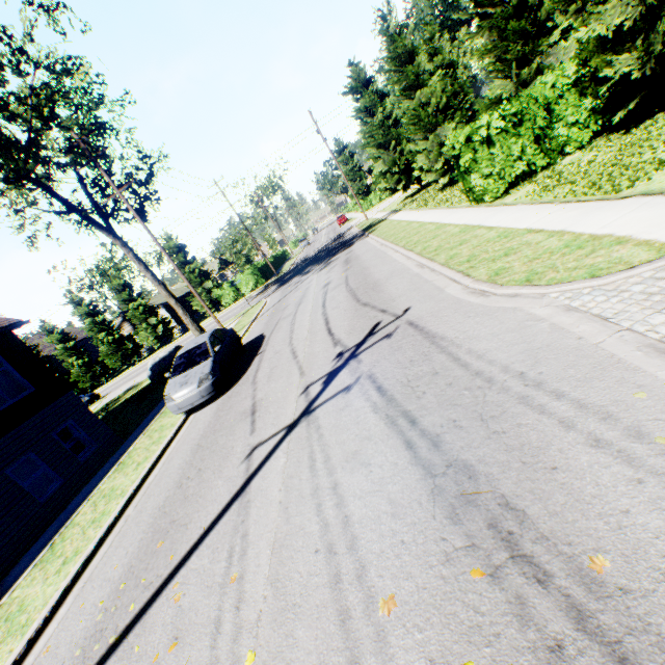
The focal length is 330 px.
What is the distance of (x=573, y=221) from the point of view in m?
6.92

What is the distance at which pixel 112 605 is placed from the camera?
4719mm

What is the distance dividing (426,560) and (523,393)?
213 cm

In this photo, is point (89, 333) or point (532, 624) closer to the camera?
point (532, 624)

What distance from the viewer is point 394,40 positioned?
19.7m

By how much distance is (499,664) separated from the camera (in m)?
2.10

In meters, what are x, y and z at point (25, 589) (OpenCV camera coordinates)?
(-5.87, 4.92, 6.36)

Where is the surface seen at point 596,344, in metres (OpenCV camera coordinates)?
(3.08, 0.14, 3.88)

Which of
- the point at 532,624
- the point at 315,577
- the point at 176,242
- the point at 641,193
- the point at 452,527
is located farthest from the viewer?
the point at 176,242

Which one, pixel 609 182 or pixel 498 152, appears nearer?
pixel 609 182

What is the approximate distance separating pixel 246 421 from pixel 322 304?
22.7ft

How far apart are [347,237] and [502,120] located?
72.8 feet

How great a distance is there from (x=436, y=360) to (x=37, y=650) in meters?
7.28

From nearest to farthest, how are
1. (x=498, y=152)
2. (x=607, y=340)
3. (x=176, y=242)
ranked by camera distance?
(x=607, y=340), (x=498, y=152), (x=176, y=242)

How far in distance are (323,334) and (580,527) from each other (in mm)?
8076

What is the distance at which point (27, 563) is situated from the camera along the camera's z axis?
7.39 m

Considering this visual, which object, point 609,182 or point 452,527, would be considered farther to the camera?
point 609,182

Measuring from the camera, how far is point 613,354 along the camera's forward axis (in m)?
3.62

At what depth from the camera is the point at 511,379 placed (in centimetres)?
414

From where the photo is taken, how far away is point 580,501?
262 centimetres

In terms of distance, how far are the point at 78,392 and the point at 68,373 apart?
3.20 metres

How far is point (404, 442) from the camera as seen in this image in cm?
424

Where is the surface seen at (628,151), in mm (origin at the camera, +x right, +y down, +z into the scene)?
(7904, -4848, 8891)
